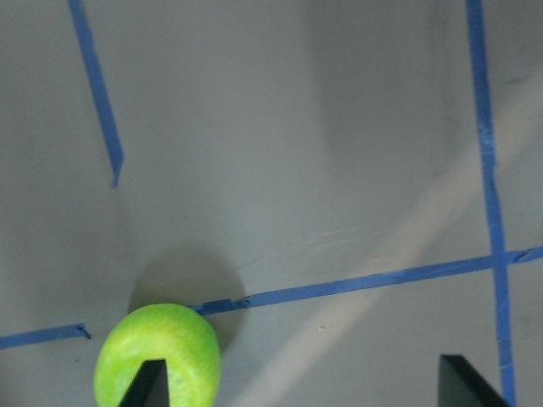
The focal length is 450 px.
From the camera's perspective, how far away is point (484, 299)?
30.0 centimetres

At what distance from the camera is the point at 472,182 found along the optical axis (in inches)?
11.06

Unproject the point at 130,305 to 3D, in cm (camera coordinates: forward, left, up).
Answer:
(30.1, 9.6, -7.0)

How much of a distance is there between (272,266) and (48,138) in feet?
0.532

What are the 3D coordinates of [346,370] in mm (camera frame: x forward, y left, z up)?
(313, -52, -117)

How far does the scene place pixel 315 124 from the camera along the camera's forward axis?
272 millimetres

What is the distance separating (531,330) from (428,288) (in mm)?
81

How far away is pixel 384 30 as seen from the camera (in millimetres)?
259

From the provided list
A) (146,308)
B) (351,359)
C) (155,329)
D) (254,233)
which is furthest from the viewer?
(351,359)

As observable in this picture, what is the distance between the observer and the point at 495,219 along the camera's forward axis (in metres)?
0.287

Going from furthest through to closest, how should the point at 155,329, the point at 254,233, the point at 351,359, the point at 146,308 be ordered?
1. the point at 351,359
2. the point at 254,233
3. the point at 146,308
4. the point at 155,329

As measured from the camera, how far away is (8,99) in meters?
0.269

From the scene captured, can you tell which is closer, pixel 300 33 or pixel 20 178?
pixel 300 33

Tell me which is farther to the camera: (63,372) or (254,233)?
(63,372)

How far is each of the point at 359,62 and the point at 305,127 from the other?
1.92 inches

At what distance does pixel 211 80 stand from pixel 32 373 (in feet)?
0.794

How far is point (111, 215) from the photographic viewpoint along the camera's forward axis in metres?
0.286

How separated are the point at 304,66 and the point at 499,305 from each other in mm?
205

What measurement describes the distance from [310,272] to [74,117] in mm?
178

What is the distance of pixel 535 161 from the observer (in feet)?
0.912

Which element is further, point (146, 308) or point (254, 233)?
point (254, 233)

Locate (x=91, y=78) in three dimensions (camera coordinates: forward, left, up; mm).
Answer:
(266, 108, 75)

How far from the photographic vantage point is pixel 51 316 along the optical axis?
30.3 cm
